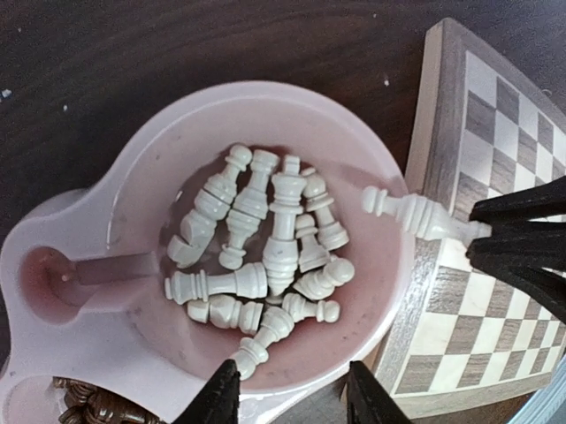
The pink dish at x=115, y=336 is on the left or the right of the end effector?
=> left
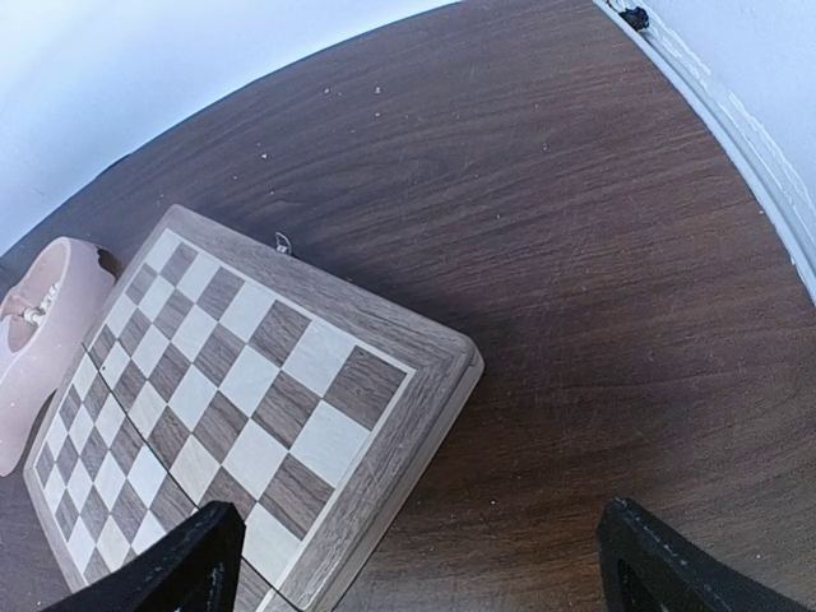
The pink double-bowl dish at x=49, y=311 is on the left or the right of the end effector?
=> left
